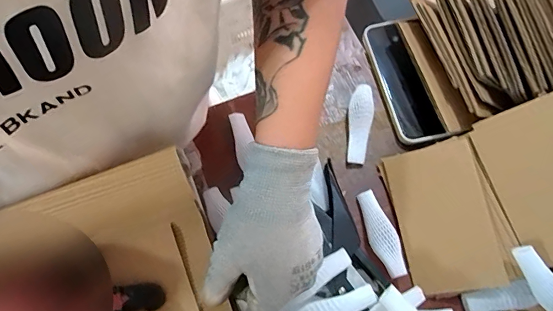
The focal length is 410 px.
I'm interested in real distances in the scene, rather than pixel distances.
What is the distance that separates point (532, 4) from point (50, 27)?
1.507ft

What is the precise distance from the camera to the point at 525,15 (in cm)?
44.0

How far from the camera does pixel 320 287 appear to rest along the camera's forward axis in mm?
390

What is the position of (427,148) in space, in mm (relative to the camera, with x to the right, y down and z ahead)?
(153, -7, 425)

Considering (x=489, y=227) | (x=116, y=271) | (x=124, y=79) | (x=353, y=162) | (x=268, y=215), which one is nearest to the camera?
(x=124, y=79)

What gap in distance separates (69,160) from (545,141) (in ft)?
1.339

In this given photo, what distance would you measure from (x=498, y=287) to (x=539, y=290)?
0.033 m

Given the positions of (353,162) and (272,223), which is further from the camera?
(353,162)

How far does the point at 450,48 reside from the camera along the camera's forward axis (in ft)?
1.457

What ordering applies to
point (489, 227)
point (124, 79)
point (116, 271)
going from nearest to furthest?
point (124, 79) → point (116, 271) → point (489, 227)

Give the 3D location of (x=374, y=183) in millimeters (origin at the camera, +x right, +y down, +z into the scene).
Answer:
(103, 30, 437)

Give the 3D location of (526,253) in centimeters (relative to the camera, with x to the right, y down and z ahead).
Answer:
(21.8, 8.6, 36.8)

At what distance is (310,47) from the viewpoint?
0.300 metres

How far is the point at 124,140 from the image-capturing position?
27.4 centimetres

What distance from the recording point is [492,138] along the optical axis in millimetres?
414

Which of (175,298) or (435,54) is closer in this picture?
(175,298)

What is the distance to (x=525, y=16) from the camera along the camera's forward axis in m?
0.439

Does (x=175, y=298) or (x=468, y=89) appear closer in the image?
(x=175, y=298)

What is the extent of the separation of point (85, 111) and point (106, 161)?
0.196 feet

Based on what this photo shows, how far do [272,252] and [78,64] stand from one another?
170mm

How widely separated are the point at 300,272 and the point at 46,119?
7.49 inches

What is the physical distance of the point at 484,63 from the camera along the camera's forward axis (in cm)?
43.2

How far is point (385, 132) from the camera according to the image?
1.508 ft
